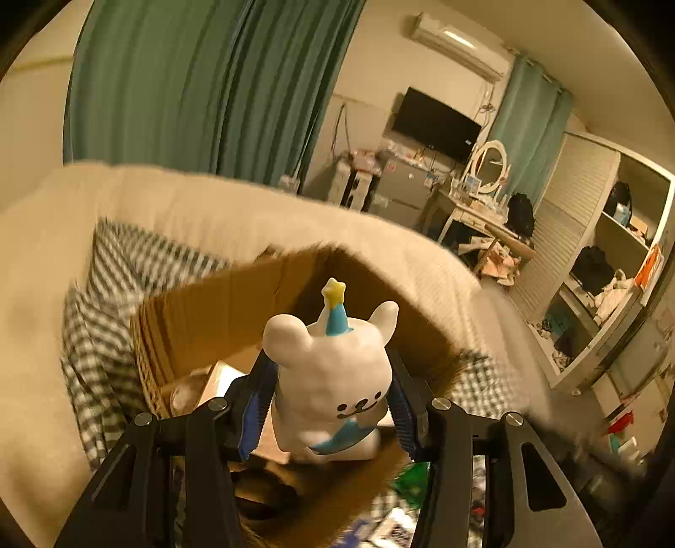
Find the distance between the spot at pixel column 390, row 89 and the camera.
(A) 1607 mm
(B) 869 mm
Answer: A
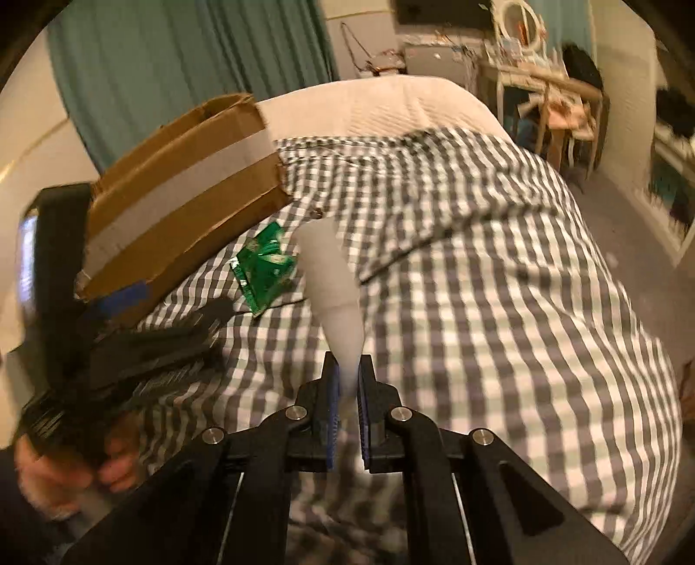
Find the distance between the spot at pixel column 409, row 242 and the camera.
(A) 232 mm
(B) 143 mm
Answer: A
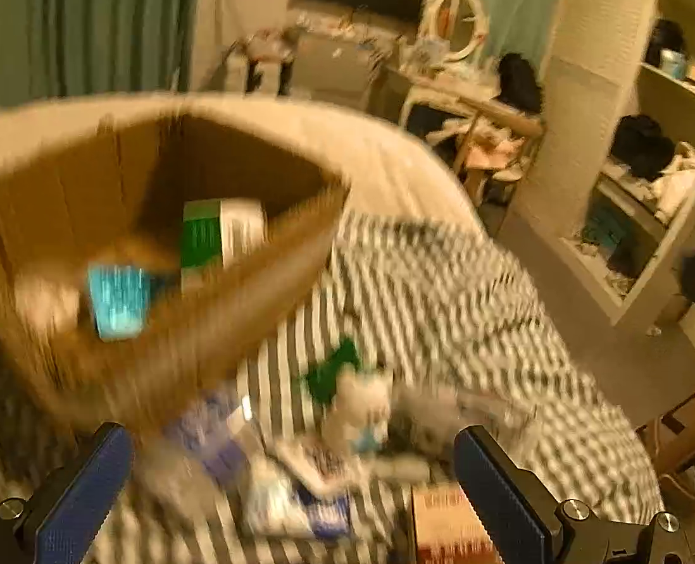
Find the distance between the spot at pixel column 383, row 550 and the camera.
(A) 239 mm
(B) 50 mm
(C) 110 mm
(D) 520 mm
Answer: A
